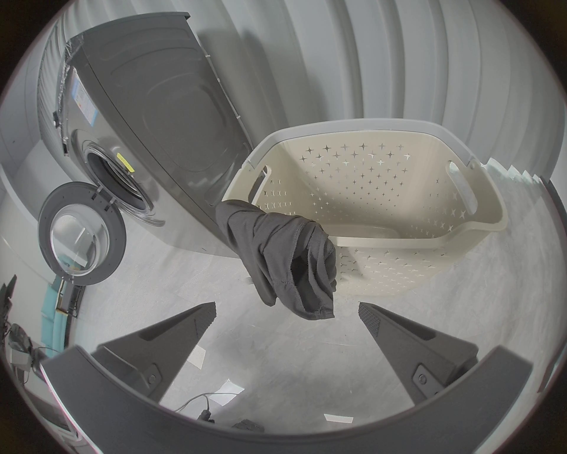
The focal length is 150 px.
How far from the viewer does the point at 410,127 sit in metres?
0.216

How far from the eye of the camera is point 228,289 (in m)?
0.526

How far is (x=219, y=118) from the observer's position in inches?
15.85

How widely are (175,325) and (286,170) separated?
37.1cm

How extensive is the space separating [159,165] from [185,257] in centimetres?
58.5

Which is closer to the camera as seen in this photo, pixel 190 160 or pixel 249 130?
pixel 190 160

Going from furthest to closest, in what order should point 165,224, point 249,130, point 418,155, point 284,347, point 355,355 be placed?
1. point 249,130
2. point 165,224
3. point 284,347
4. point 355,355
5. point 418,155

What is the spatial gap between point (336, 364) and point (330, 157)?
51.6 cm

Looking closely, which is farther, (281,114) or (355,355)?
(281,114)

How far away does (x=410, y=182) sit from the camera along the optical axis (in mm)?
296

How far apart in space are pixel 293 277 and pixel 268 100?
69.8cm

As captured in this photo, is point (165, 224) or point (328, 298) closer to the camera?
point (328, 298)

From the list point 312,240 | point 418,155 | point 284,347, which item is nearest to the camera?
point 312,240

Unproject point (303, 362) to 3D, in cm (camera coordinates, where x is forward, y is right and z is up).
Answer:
(32.4, 5.0, -36.4)

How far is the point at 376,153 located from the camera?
11.30 inches

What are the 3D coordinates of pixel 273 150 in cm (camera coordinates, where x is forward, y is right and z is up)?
(32.5, -2.4, 17.1)

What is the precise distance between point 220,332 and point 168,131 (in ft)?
1.987

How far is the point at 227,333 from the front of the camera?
0.427 metres

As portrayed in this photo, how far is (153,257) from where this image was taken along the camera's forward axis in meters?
0.805

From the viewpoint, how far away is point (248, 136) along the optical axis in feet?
1.825

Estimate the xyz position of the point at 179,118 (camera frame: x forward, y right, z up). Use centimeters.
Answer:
(27.9, -25.5, 26.1)

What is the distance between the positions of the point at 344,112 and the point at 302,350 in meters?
0.838

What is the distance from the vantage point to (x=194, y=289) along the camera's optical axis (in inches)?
22.39
